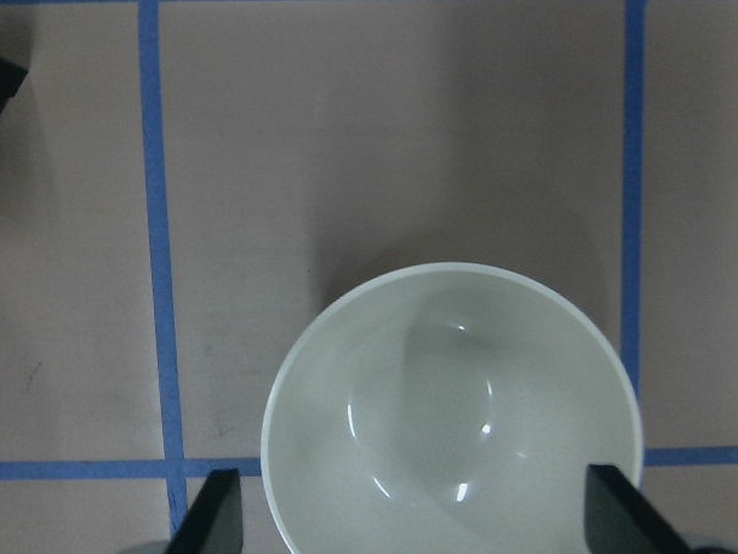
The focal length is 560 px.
- Depth of the spot at pixel (170, 369) from the viewer? No need to be exact. Use a full sentence.
- The distance between the camera and the spot at pixel (170, 369) comes out to 0.29 metres.
- Compute the depth of the spot at pixel (103, 234) in camera coordinates. No need to be exact. Use a full sentence.
- The camera is separated from the spot at pixel (103, 234) by 0.28 metres.
- Quick one: depth of the spot at pixel (147, 64)? No need to be exact. Use a full sentence.
- The spot at pixel (147, 64) sits 0.27 metres from the camera.
- What depth would a depth sensor at the camera report for the spot at pixel (301, 166)? No need to be exact. Use a full sentence.
- Seen from the camera, the spot at pixel (301, 166) lies at a depth of 0.28 metres.
- Estimate depth: the spot at pixel (170, 274). No need to be exact. Use a full sentence.
- The depth of the spot at pixel (170, 274) is 0.28 metres.
- Is the spot at pixel (690, 20) more than 0.1 metres from where the picture was taken?
- yes
